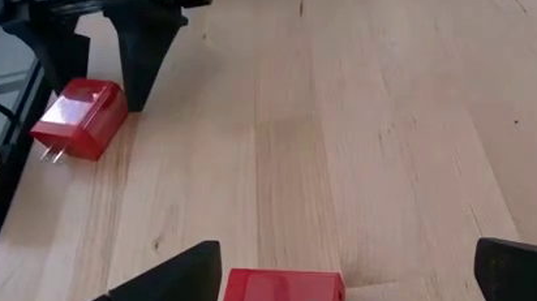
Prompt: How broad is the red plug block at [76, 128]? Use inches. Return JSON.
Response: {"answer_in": 1.9}

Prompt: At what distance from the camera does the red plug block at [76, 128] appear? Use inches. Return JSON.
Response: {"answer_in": 11.6}

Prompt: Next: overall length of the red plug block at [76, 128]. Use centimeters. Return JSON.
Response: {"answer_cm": 7.1}

